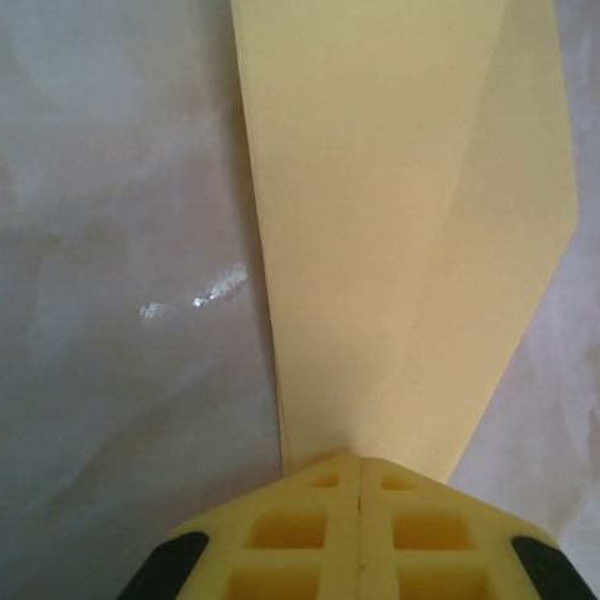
**Gripper vs the paper near <390, 225> in the camera picture: move up or move down to point straight at it? Reply in plain English.**
Move the hand up.

**Estimate how much forward motion is left before the fingertips come level with the paper near <390, 225>. No need to be exact. Reply in plain English.**
Something like 1 inch.

